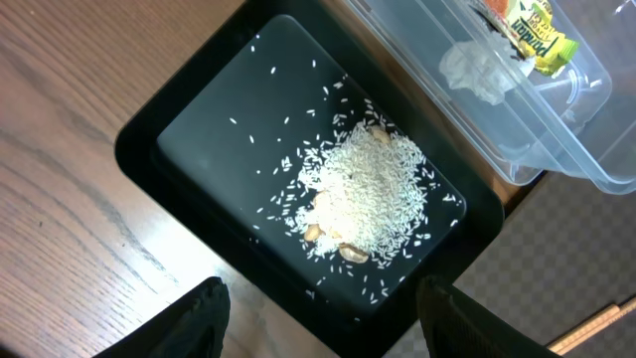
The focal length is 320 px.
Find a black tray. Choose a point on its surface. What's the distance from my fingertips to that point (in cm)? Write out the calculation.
Where the fingertips would meet: pixel (317, 293), depth: about 9.5 cm
Black tray: pixel (189, 155), depth: about 27.1 cm
Forward = object depth - fingertip depth = 27.1 - 9.5 = 17.6 cm
Right of the fingertips: about -10.9 cm
Down from the fingertips: about -5.4 cm
Straight-line distance = sqrt(forward^2 + right^2 + down^2) = sqrt(17.6^2 + (-10.9)^2 + (-5.4)^2) = 21.4 cm
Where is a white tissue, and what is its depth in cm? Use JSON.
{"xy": [471, 70], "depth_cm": 24.1}
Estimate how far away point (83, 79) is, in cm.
25.7
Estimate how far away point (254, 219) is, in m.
0.283
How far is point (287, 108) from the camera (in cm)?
27.6
